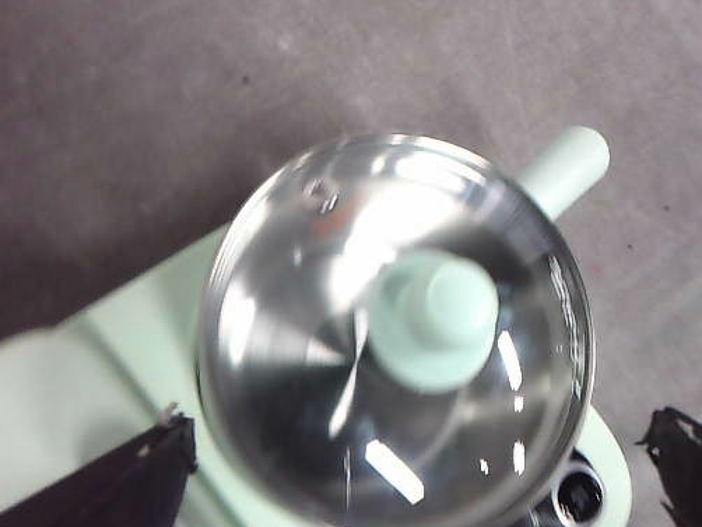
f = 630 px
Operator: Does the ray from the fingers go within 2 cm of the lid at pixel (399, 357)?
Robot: No.
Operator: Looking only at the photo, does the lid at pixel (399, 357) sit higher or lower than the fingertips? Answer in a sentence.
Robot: The lid at pixel (399, 357) is higher in the photo.
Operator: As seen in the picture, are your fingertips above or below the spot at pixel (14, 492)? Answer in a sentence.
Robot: The fingertips appear above the spot at pixel (14, 492) in the picture.
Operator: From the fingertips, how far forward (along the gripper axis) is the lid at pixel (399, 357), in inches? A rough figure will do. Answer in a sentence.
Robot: The gripper's remaining advance to be level with the lid at pixel (399, 357) is 4 in.
